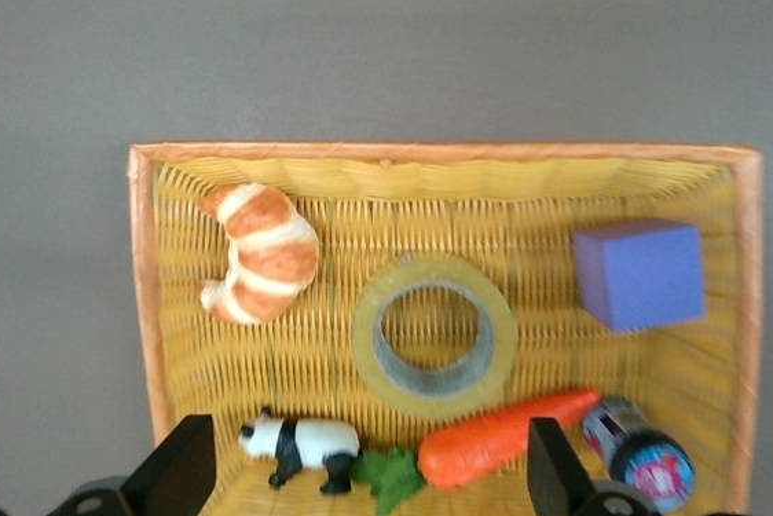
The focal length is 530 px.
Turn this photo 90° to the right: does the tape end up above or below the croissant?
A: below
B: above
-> A
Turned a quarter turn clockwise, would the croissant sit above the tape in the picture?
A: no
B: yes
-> B
